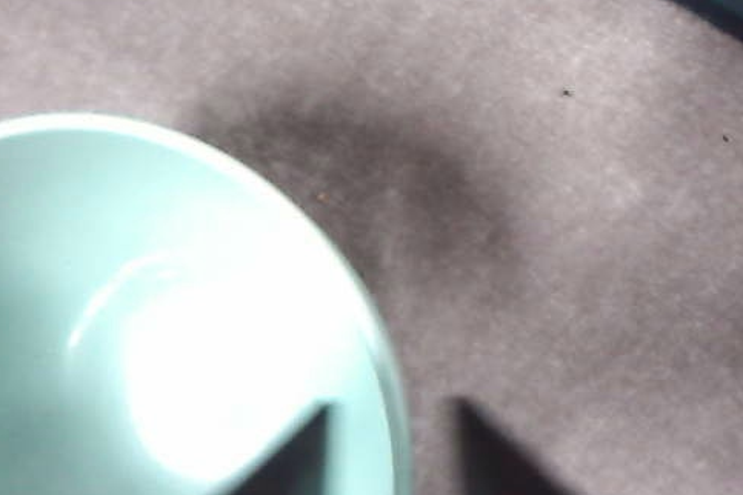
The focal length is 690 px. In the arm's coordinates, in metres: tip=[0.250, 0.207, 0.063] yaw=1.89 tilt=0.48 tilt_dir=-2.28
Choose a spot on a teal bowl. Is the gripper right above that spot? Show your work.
Teal bowl: at (120, 317)
Where the gripper would land: (398, 418)
Error right in the image ≈ -0.075 m
Error up in the image ≈ 0.015 m
Image right, in the arm's axes = (cos(yaw), sin(yaw)) = (cos(1.89), sin(1.89)) = (-0.314, 0.949)
Image up, in the arm's axes = (-sin(yaw), cos(yaw)) = (-0.949, -0.314)
Move = error right · image right + error up · image up = -0.075 · (-0.314, 0.949) + 0.015 · (-0.949, -0.314) = (0.009, -0.076) m
Target = tip + move = (0.250, 0.207) + (0.009, -0.076) = (0.259, 0.131) m
Distance to move = √(0.009² + (-0.076)²) = 0.077 m
Lined up (within 0.02 m)? 0.077 ≥ 0.02, so no
